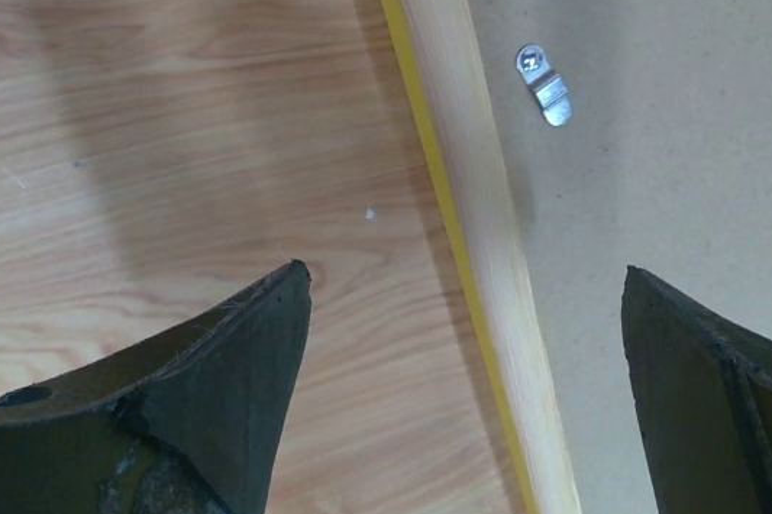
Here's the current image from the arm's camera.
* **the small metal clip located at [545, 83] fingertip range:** 5.6cm
